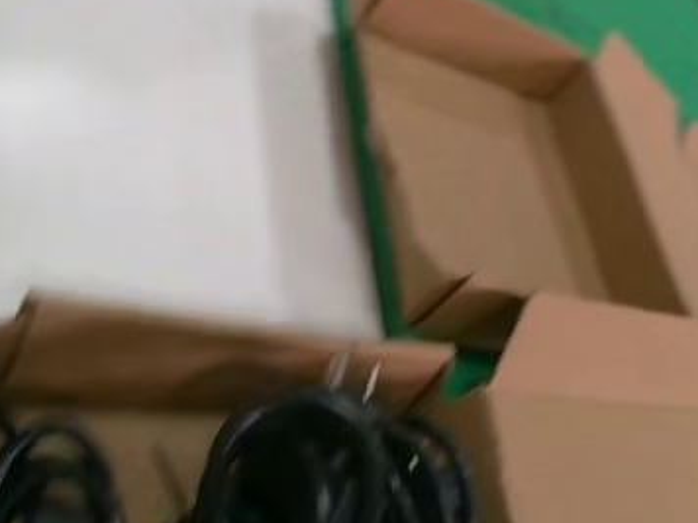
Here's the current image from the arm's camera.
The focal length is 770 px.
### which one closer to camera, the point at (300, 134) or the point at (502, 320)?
point at (502, 320)

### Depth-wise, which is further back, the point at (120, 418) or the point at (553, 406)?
point at (553, 406)

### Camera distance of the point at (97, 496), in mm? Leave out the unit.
262

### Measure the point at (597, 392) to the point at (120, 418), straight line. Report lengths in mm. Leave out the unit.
218

